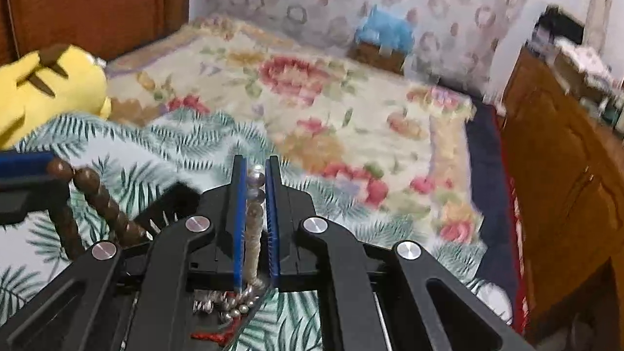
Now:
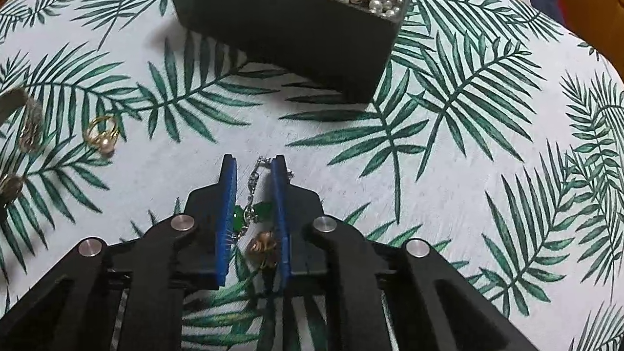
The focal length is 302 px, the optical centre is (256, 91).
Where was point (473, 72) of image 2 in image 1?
[304, 350]
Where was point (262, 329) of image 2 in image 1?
out of view
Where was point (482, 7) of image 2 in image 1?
hidden
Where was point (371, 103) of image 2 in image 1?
out of view
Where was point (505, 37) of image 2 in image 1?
hidden
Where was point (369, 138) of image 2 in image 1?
out of view
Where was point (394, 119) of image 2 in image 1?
out of view
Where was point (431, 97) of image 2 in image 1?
out of view
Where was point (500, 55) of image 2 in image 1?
hidden
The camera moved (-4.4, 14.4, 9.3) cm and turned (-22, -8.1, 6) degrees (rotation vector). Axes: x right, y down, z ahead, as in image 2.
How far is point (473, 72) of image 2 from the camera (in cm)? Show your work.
Same point in image 1: (304, 350)
Lens distortion: too large to triangulate
Depth ≈ 15.1 cm
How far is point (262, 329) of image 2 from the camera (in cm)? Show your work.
Same point in image 1: out of view, so can't triangulate
Depth ≈ 9.1 cm
